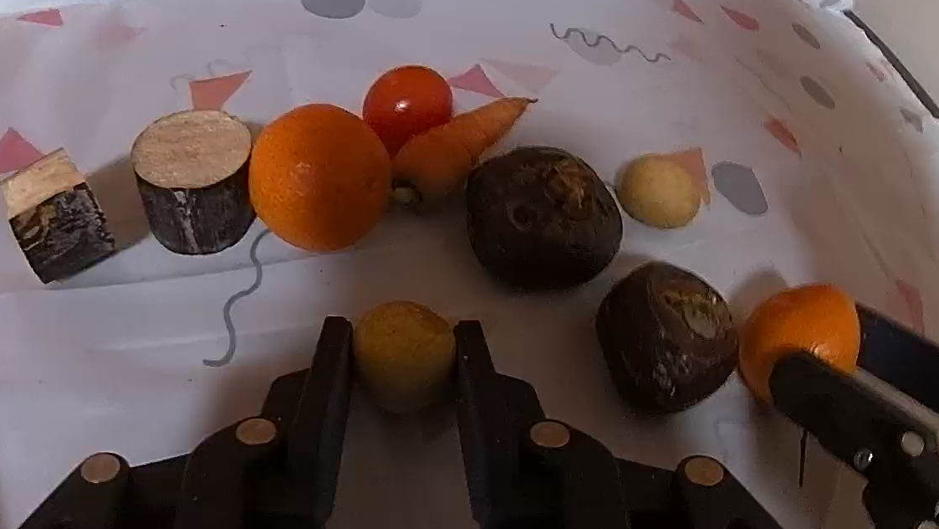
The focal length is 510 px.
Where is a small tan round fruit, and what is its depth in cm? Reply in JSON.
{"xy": [400, 341], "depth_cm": 10.5}
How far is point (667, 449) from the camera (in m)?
0.110
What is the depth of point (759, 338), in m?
0.116
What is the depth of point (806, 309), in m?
0.107
